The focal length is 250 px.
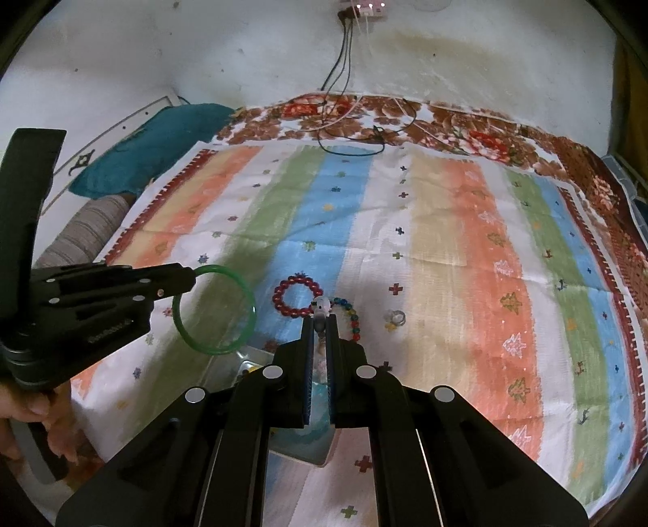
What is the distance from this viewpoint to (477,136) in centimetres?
61.4

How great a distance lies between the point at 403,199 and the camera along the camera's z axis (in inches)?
18.35

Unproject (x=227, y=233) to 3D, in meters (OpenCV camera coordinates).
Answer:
(-0.184, -0.061, 0.453)

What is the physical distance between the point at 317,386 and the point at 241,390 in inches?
7.91

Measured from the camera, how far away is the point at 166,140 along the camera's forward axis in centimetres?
67.2

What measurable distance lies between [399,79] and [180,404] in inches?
39.85

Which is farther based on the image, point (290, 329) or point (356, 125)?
point (356, 125)

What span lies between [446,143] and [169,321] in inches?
32.31

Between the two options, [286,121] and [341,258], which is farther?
[286,121]

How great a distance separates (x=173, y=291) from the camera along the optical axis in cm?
14.4

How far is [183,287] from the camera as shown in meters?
0.156

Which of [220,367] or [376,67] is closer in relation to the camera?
[220,367]

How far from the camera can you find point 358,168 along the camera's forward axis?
557 millimetres

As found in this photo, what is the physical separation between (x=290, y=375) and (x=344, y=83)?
100.4 cm

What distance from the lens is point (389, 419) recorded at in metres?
0.057

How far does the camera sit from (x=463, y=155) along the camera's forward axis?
589 mm

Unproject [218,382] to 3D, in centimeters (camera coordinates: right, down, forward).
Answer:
(-13.0, 14.6, 26.5)
